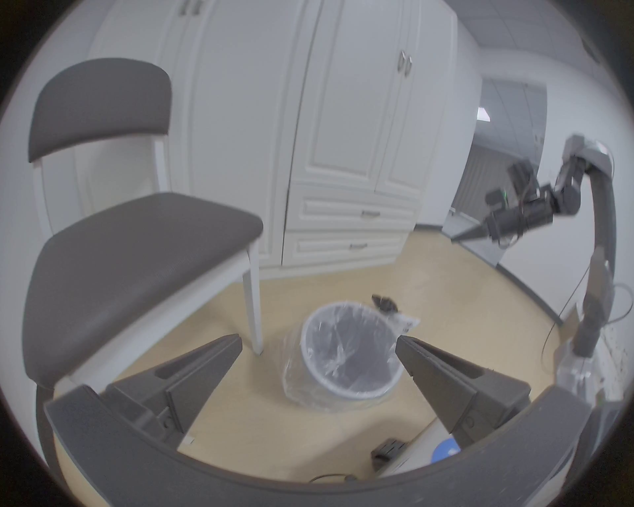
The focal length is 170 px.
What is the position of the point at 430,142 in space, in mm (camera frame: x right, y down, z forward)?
(595, -585, 689)

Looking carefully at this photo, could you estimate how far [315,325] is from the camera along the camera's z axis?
0.377 metres

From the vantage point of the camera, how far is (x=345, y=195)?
67.7 centimetres

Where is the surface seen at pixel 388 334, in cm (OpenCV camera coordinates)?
(17.2, 19.3, 36.8)

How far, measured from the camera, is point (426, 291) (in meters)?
0.916

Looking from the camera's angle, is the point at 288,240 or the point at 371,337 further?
the point at 288,240

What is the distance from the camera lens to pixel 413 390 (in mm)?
425

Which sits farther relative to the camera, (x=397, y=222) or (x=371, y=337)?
(x=397, y=222)

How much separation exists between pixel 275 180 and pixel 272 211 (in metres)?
0.116

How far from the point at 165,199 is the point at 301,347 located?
43.2 centimetres

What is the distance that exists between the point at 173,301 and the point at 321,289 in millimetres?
678

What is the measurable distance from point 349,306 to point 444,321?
690 mm

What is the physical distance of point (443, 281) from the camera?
3.455ft

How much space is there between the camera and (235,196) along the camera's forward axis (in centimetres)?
52.9

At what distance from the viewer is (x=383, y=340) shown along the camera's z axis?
0.371 meters

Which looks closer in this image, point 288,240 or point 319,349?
point 319,349

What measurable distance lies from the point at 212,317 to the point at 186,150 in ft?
1.881

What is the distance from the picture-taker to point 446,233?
2.200 m

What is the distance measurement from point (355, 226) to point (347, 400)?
0.683 metres

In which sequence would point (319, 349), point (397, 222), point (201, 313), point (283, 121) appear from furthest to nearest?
1. point (397, 222)
2. point (201, 313)
3. point (283, 121)
4. point (319, 349)

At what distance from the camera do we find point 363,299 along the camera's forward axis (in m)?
0.790

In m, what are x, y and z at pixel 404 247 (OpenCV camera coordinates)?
(0.778, -0.058, 1.414)

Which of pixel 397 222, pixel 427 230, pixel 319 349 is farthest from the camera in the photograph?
pixel 427 230
